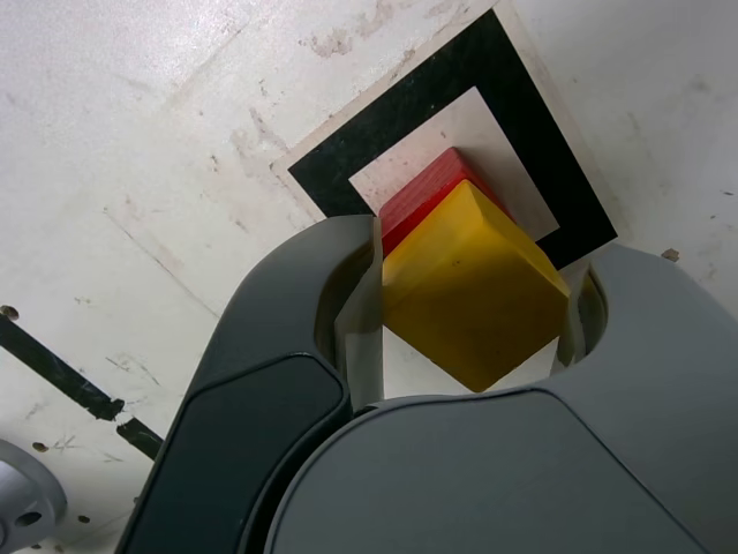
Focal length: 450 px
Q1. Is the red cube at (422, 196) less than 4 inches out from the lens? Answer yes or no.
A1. no

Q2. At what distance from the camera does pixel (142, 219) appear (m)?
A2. approx. 0.202 meters

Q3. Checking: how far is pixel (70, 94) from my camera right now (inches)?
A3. approx. 7.0 inches

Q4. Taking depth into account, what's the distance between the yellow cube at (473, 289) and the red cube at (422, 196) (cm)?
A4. approx. 5.5 centimeters

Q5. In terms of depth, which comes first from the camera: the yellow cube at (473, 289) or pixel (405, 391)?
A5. the yellow cube at (473, 289)

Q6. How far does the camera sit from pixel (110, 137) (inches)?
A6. approx. 7.3 inches

